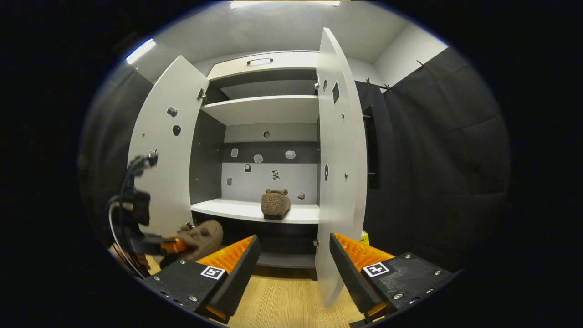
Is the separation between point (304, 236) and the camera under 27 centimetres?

Nope

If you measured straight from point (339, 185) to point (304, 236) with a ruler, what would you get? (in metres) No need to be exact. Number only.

0.52

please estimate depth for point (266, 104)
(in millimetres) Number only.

484

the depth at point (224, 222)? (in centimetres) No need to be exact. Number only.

67

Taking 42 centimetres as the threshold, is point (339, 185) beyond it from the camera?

Nope

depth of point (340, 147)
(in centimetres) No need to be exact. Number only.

23

